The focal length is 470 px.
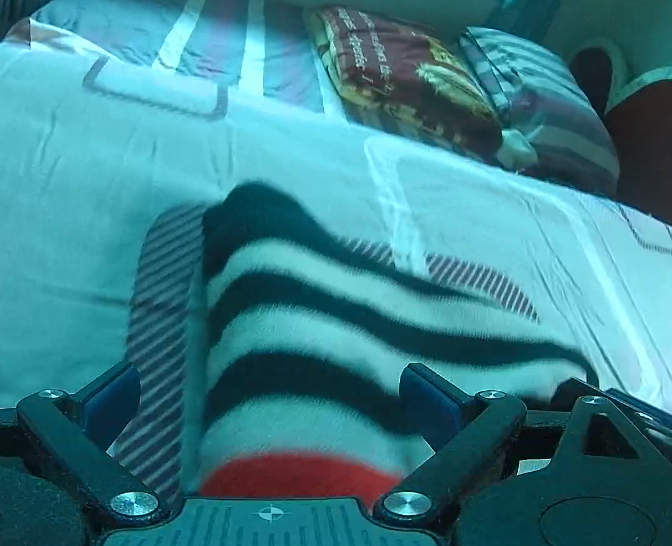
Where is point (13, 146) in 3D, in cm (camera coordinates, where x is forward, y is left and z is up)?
(20.6, 17.8, 7.1)

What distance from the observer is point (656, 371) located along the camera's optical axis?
334 millimetres

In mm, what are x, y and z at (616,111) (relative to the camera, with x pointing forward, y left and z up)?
(1483, -1110, 604)

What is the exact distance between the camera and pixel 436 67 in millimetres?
1187

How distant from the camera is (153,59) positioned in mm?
852

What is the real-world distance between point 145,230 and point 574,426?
0.20 meters

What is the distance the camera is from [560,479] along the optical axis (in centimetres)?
6.7

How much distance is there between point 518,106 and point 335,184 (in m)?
1.17

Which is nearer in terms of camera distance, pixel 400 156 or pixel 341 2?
pixel 400 156

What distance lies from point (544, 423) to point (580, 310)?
287 mm

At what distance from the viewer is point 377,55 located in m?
1.07

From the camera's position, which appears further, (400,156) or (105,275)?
(400,156)

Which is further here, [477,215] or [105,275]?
[477,215]

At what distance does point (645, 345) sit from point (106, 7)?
1.30 meters

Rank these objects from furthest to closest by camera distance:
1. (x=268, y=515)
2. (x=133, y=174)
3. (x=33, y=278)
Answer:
(x=133, y=174)
(x=33, y=278)
(x=268, y=515)

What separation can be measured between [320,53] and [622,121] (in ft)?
3.85

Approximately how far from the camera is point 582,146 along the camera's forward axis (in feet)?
4.02

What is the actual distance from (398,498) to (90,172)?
0.744ft

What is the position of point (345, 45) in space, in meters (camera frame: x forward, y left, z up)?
(1.082, -0.039, 0.577)

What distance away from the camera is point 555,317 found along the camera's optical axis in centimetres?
31.3

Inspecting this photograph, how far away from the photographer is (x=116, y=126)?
0.25 meters

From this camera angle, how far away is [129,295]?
0.19 m

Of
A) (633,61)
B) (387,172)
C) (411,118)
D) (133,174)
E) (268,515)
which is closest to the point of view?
(268,515)
